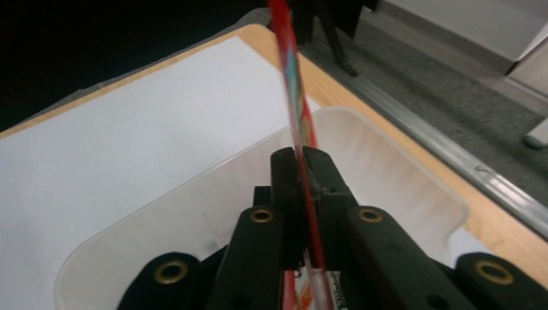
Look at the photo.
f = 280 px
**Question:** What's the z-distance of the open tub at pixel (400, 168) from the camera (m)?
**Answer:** approx. 0.212 m

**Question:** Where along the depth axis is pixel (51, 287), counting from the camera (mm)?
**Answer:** approx. 247 mm

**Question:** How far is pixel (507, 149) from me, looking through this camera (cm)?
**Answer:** approx. 109.8 cm

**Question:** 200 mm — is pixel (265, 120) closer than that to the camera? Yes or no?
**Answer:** no

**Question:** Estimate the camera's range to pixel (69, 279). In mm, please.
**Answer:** approx. 169 mm

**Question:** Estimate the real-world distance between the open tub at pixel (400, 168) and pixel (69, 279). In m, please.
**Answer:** approx. 0.233 m

